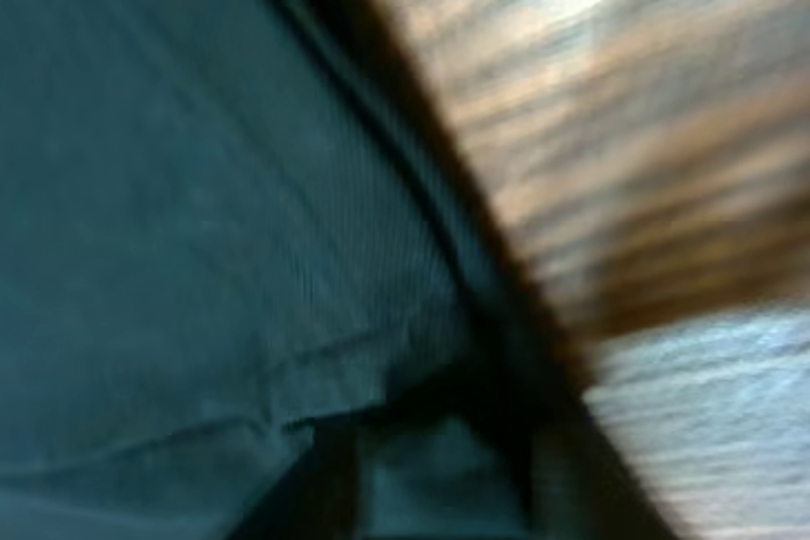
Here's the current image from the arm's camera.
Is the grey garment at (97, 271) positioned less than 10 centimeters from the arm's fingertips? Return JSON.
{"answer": true}

